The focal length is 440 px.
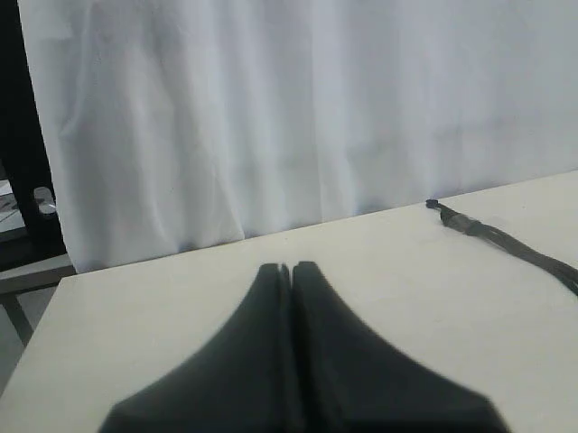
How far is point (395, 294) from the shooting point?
1.711ft

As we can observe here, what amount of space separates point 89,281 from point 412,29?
1.986 ft

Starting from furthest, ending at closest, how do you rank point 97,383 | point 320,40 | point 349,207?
point 349,207 > point 320,40 > point 97,383

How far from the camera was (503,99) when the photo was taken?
2.444 ft

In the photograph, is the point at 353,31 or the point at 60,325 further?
the point at 353,31

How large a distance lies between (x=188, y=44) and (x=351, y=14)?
0.236 meters

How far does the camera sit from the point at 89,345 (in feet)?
1.661

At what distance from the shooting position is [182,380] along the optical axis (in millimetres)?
64

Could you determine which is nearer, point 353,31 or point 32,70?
point 32,70

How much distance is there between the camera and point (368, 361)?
0.068 meters

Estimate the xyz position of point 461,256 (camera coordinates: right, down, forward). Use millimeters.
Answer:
(226, 79, 582)

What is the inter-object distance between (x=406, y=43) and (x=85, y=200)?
1.730 ft

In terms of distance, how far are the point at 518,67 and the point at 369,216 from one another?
0.343 metres

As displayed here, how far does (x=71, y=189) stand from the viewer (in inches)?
24.88

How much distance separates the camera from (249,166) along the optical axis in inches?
26.77

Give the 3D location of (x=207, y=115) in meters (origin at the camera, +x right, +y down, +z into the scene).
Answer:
(-0.114, -0.115, 0.629)

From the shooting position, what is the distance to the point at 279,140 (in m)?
0.677
